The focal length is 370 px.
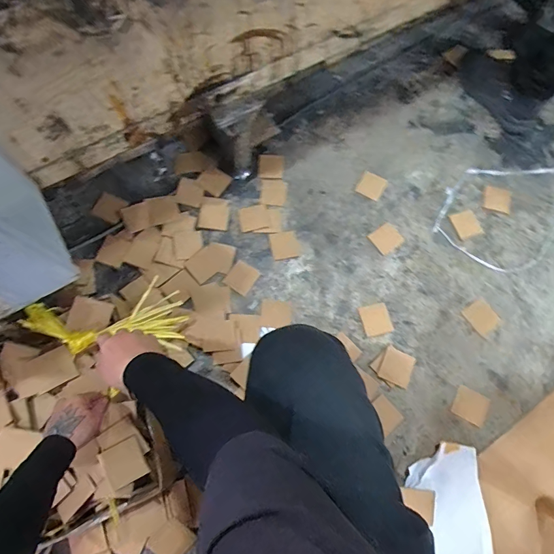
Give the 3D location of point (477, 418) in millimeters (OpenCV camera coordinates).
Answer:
(416, 294, 766)

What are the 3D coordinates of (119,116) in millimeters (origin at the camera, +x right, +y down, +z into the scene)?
(-270, -274, 630)

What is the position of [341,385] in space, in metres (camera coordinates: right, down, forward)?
(0.070, 0.118, 0.399)

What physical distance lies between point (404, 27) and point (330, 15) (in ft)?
0.94

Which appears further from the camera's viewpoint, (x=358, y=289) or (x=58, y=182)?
(x=358, y=289)

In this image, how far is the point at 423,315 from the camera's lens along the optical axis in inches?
33.19

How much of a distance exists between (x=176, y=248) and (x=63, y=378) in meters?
0.35

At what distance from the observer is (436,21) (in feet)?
3.61

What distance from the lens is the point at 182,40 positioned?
1.915ft

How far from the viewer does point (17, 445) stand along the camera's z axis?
2.041ft

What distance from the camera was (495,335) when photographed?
83.7 cm

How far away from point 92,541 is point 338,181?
93.4cm

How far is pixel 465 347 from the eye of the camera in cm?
82.2

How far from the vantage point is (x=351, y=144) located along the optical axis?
1.01 meters

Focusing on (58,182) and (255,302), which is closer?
(58,182)

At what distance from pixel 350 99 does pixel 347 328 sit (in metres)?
0.65

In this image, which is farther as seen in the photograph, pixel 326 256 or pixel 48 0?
pixel 326 256

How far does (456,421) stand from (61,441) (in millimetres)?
723

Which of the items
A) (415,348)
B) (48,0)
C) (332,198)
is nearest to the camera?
(48,0)

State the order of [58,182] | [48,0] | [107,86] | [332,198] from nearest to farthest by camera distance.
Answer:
1. [48,0]
2. [107,86]
3. [58,182]
4. [332,198]

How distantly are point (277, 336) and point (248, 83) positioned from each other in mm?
535

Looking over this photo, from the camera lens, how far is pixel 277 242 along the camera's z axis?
2.928ft

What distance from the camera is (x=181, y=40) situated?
1.913 ft
